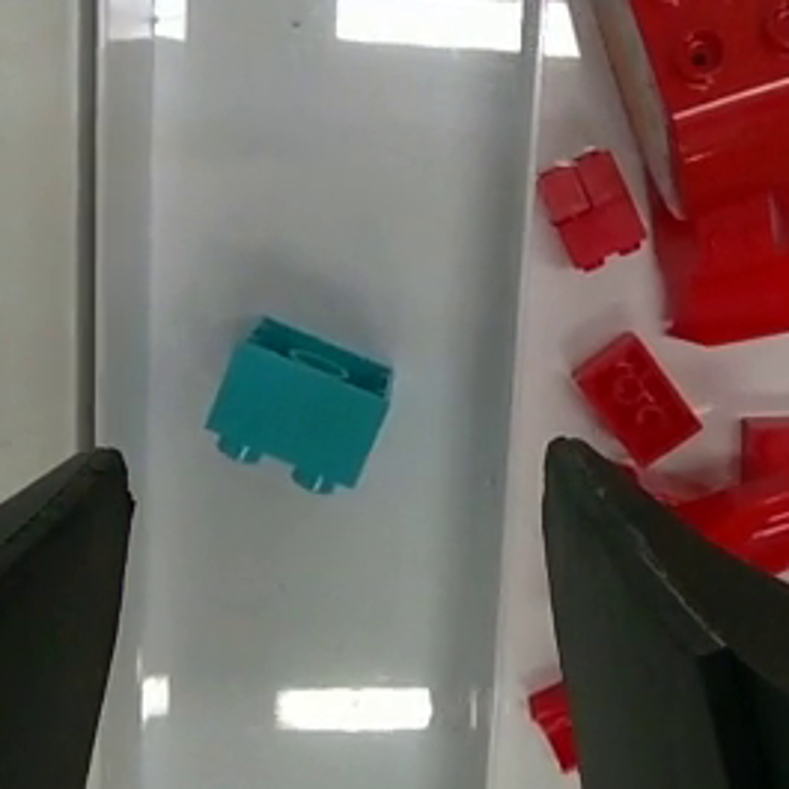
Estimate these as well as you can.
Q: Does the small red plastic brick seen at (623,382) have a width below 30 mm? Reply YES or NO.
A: YES
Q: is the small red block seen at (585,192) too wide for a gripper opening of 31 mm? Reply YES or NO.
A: NO
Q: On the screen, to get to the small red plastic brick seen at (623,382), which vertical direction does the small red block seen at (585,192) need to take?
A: down
